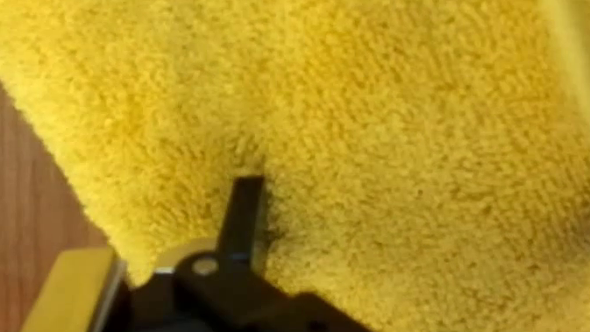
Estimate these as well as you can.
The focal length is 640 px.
The surface at (67,280) or the towel near (339,29): which one is nearer the camera? Answer: the surface at (67,280)
How far is the surface at (394,316) from me, looking through this camera? Spell it out. Answer: seventeen centimetres
What's the distance from my viewpoint to the surface at (559,138)? Spell it out. Answer: fifteen centimetres
Could you tell me how far apart the towel near (339,29) and the surface at (205,119) really are? Spell it out. Answer: four centimetres
